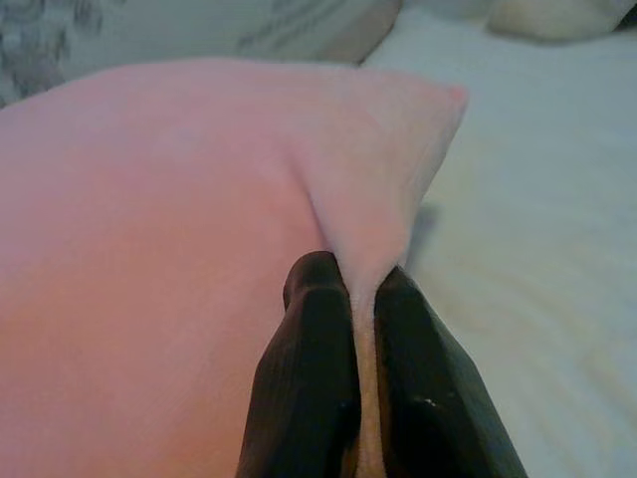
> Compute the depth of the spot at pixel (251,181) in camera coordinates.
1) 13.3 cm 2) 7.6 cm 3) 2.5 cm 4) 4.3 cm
1
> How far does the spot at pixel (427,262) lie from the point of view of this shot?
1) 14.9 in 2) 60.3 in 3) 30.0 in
1
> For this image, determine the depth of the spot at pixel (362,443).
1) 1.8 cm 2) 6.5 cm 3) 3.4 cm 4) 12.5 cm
2
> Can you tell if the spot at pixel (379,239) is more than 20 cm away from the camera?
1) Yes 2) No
2
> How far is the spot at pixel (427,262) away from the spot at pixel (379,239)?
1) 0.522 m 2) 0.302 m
2
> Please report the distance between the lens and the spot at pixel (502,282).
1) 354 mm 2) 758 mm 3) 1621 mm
1
